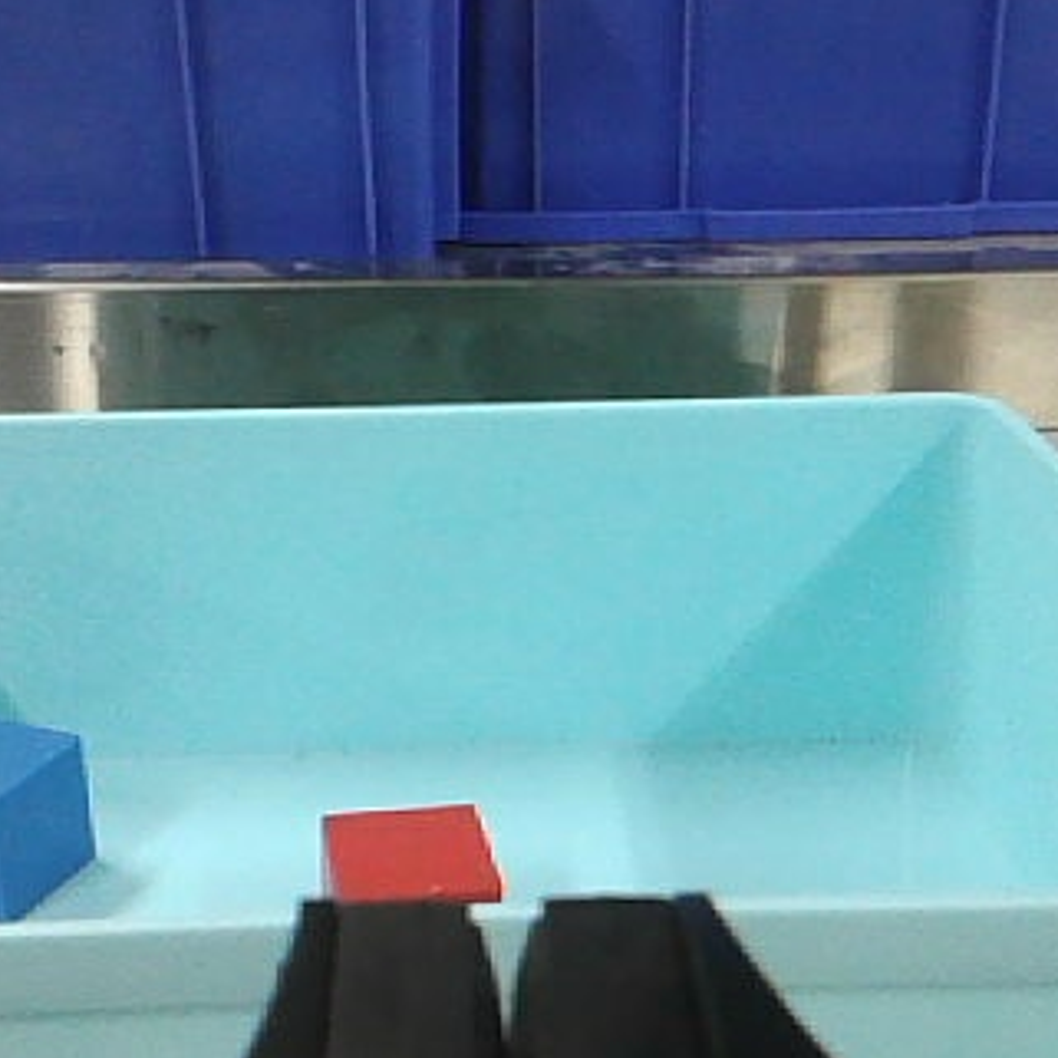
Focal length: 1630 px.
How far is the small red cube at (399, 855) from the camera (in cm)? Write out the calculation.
Real size: about 3.5 cm
Edges: (324, 855), (492, 855)
Size in the image = 492 - 324 = 168 px
Depth = focal length * real size / size in the image = 1630 * 3.5 / 168 = 34.0 cm
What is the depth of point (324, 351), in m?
0.57
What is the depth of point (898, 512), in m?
0.43
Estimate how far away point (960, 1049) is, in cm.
22.7
